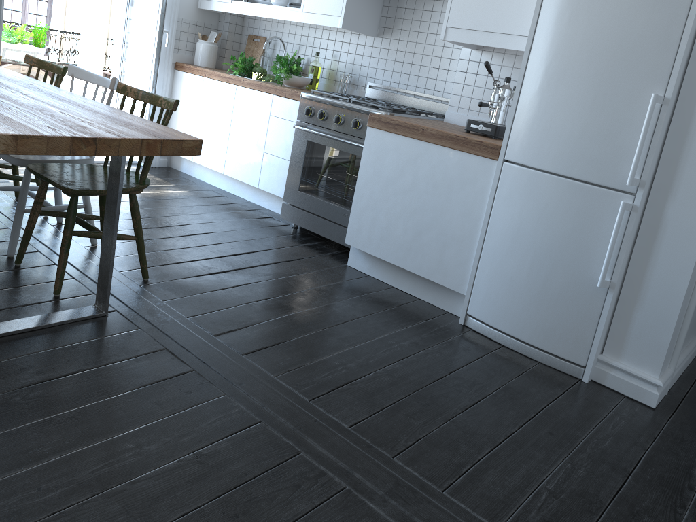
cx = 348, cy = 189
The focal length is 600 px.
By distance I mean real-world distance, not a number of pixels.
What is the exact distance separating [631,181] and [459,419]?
1.13 meters

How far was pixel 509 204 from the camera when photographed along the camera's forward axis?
2.69 meters

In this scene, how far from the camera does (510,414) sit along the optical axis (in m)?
2.14

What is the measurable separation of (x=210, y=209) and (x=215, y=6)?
1723mm

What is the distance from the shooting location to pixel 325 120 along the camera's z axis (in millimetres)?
3647

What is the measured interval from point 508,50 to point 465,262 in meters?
1.32

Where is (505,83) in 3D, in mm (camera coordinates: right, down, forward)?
(827, -556, 3147)

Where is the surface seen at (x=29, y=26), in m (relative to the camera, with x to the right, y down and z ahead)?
(-5.88, -3.01, 11.05)

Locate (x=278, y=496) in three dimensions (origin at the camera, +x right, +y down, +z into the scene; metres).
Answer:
(-0.18, 0.78, 1.53)

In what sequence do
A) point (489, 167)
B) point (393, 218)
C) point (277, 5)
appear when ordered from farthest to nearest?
point (277, 5) → point (393, 218) → point (489, 167)

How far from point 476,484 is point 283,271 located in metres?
1.64

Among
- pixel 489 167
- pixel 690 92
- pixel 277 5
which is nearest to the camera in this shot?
pixel 690 92

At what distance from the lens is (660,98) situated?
7.47 feet

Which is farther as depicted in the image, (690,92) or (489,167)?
(489,167)

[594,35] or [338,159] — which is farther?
[338,159]

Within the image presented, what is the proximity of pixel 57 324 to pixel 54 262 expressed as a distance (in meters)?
0.63

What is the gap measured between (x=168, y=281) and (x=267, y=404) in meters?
1.03

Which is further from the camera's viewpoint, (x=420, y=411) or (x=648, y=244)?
(x=648, y=244)

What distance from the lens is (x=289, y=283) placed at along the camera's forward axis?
9.79ft

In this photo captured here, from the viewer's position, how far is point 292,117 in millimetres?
4032

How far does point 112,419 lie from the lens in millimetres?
1701

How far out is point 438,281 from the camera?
2.96 meters

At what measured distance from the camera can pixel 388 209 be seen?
3.14 meters
